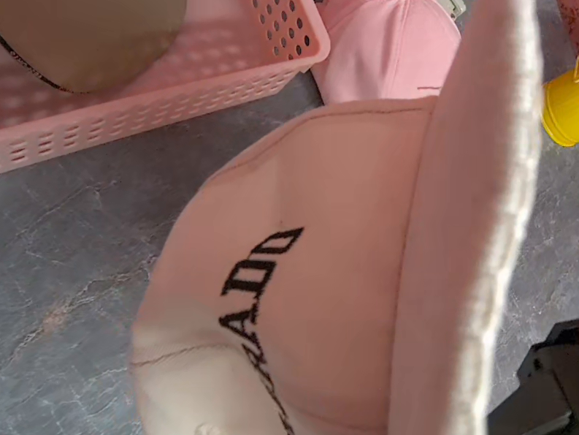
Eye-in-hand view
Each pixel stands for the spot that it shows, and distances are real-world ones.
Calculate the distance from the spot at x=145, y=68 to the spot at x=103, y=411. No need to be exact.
about 237 millimeters
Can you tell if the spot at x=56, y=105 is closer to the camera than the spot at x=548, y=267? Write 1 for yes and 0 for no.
1
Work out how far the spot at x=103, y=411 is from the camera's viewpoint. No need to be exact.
about 367 millimeters
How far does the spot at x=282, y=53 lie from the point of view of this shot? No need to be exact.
about 440 millimeters
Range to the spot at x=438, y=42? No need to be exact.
about 420 millimeters
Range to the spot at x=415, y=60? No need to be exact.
about 414 millimeters
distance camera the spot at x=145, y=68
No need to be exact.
about 419 millimeters
